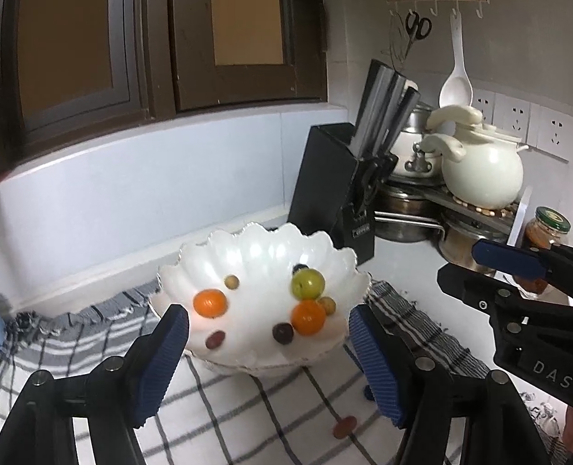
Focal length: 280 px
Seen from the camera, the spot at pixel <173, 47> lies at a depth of 380 millimeters.
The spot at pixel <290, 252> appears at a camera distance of 461 millimeters.
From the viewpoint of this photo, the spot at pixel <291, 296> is 407 millimeters away.
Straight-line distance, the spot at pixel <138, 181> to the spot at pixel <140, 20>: 314 millimeters.
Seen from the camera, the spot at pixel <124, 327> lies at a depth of 349 millimeters.
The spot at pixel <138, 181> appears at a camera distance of 386 millimeters.
